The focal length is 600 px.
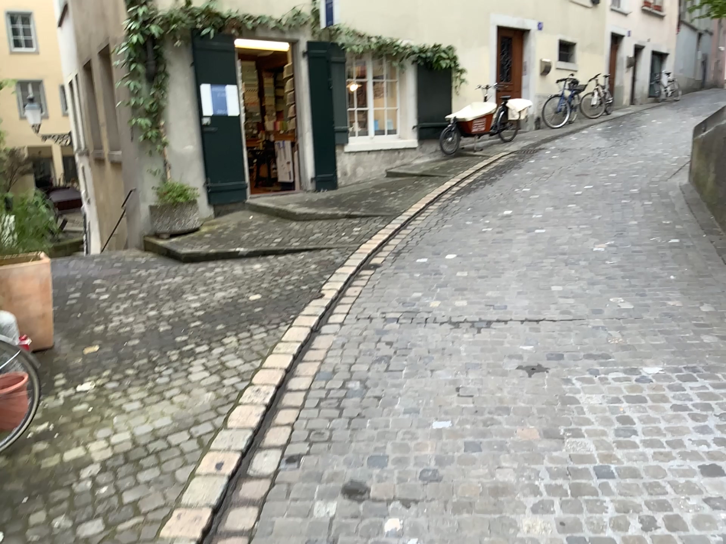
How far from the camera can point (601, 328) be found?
12.3 ft

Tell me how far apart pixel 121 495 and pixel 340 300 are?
2533mm

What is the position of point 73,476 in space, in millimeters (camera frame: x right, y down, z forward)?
(-1219, 878, 2600)

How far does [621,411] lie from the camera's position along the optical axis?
282 cm

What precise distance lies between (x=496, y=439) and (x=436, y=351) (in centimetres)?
102

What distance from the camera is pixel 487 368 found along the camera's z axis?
3.38 meters

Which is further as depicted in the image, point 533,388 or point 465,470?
point 533,388

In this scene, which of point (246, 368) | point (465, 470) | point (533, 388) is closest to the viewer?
point (465, 470)

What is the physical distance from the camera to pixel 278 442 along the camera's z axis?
2.80 m

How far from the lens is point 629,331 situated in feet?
12.1

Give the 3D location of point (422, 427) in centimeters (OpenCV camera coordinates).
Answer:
(31, 73, 283)

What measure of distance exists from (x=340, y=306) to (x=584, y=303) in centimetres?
175

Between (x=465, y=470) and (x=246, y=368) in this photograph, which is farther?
(x=246, y=368)

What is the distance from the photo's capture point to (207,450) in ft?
8.85

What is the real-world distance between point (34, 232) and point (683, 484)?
4.10 m

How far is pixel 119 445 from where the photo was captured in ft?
9.27

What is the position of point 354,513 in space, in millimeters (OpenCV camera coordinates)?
(-9, 908, 2277)

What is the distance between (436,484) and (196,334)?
2.28m

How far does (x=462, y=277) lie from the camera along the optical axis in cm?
498

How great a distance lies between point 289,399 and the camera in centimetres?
319

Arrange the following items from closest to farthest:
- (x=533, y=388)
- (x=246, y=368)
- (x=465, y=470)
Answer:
1. (x=465, y=470)
2. (x=533, y=388)
3. (x=246, y=368)

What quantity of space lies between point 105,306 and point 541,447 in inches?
147
